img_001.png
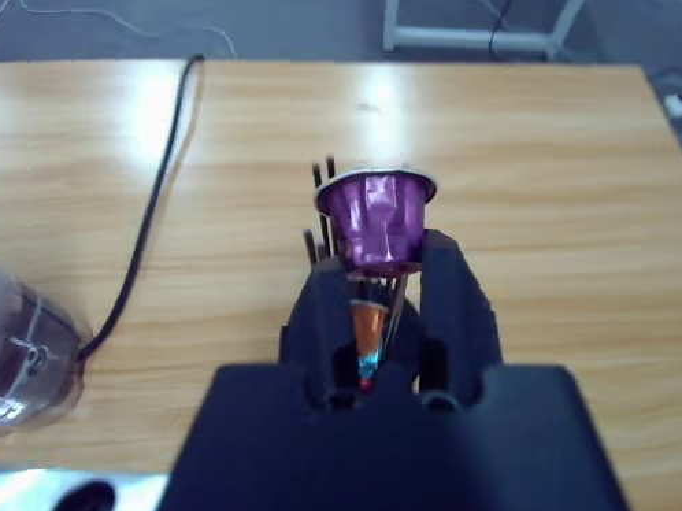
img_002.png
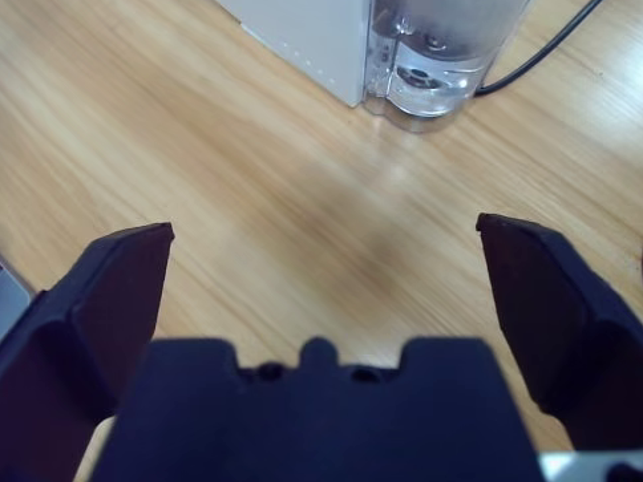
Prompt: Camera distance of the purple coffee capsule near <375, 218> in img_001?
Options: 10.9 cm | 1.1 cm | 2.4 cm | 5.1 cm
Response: 10.9 cm

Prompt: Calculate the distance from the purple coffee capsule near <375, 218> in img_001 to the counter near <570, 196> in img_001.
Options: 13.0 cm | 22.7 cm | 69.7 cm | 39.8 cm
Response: 39.8 cm

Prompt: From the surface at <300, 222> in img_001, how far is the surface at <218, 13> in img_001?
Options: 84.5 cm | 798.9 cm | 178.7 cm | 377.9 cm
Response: 178.7 cm

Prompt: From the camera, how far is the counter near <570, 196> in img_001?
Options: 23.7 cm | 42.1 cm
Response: 42.1 cm

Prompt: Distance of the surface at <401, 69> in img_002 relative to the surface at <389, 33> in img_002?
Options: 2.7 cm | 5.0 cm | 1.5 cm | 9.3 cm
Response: 2.7 cm

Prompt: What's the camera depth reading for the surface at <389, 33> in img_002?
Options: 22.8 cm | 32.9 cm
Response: 22.8 cm

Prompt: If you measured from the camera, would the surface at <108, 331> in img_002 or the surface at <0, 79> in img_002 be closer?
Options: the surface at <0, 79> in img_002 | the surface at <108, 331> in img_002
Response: the surface at <108, 331> in img_002

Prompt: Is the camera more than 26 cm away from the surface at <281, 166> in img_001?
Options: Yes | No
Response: Yes

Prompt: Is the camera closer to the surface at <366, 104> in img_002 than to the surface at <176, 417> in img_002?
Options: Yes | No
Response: No

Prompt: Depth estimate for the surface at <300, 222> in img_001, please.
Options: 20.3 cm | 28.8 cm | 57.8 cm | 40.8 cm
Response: 40.8 cm

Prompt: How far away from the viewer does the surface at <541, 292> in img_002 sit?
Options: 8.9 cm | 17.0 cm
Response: 8.9 cm

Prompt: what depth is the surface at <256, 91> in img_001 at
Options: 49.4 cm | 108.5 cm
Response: 49.4 cm

